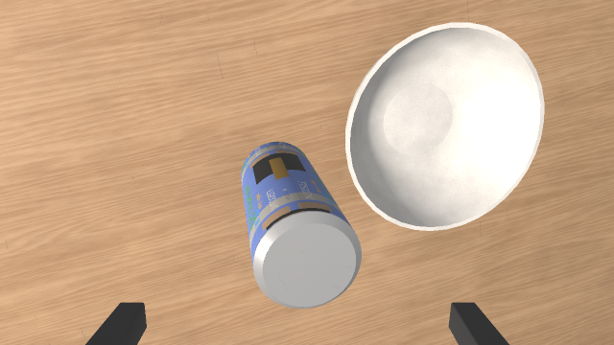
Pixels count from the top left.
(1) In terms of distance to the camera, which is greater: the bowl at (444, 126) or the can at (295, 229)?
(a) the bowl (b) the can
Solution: (a) the bowl
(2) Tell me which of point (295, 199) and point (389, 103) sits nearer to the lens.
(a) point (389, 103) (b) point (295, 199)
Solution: (b) point (295, 199)
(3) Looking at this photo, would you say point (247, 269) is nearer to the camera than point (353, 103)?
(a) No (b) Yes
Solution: (a) No
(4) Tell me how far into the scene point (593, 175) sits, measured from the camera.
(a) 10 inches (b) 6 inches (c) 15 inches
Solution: (c) 15 inches
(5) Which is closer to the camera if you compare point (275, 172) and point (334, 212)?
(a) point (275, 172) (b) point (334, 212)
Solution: (b) point (334, 212)
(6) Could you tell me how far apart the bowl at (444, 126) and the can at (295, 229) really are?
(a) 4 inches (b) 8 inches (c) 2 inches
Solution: (b) 8 inches
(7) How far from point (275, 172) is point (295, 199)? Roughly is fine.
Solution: 2 inches
